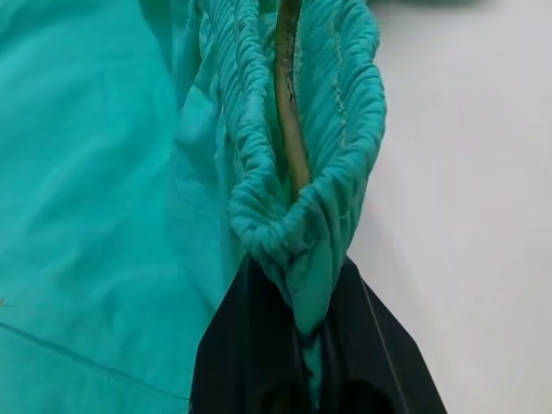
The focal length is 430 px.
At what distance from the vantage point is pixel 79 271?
0.556 ft

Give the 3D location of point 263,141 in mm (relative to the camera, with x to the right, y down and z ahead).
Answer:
(-2, -12, 77)

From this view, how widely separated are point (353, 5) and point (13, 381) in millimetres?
170

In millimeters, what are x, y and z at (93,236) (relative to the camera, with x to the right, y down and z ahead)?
(-78, 13, 177)

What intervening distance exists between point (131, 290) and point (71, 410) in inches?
1.93

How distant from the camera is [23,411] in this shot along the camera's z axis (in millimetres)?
150

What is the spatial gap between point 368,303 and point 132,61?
0.628ft

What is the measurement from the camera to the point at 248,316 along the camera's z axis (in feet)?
0.208

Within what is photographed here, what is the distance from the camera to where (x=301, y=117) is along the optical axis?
8.8cm

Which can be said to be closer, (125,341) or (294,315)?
(294,315)

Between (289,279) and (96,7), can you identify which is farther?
(96,7)

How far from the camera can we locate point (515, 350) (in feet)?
0.660

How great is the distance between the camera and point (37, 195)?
18.1 cm

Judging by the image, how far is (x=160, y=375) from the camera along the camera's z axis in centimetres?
16.2

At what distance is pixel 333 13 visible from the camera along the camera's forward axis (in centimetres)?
9.1

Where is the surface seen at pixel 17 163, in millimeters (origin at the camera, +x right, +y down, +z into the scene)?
(-119, -20, 188)

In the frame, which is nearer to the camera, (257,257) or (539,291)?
(257,257)

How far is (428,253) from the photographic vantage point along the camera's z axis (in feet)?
0.690

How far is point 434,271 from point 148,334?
0.134m

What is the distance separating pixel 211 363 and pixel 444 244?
17.8 centimetres

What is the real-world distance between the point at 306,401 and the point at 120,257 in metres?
0.134
